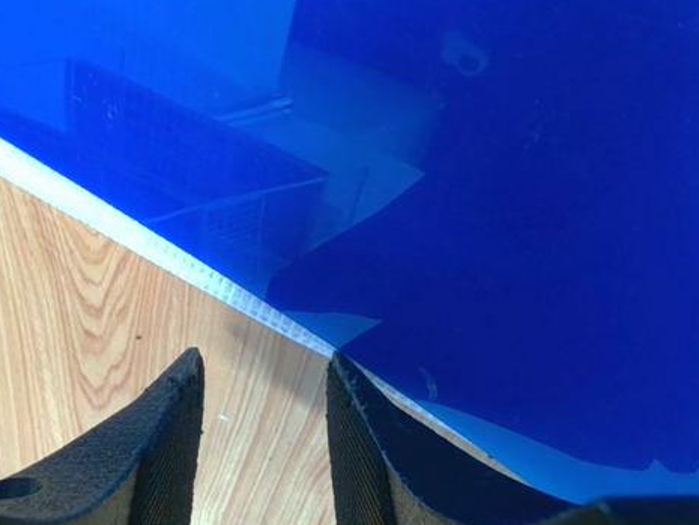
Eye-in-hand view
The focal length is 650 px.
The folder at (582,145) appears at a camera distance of 105mm.
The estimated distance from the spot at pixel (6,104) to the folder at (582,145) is 135mm.
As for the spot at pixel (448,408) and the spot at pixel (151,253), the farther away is the spot at pixel (151,253).
